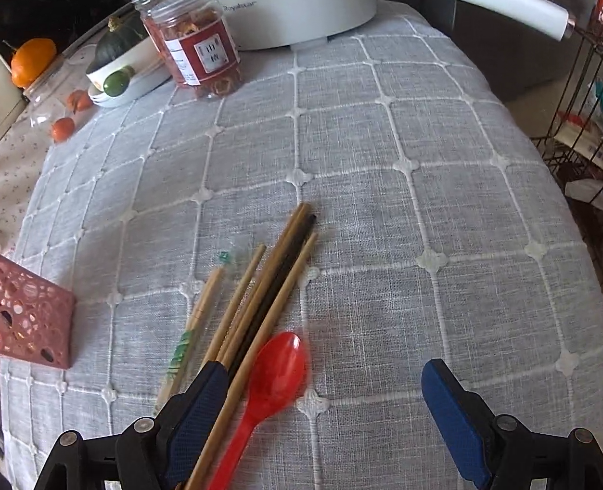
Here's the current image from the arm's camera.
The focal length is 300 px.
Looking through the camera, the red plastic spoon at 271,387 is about 136 millimeters away.
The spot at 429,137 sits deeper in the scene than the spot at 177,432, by 123 millimeters.
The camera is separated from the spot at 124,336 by 173 millimeters.
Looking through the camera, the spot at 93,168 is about 270 millimeters away.
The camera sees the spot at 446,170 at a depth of 176 millimeters.
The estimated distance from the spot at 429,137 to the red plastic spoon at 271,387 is 192 millimeters.
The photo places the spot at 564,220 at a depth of 142 millimeters.
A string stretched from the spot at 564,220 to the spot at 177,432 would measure 238 millimeters.
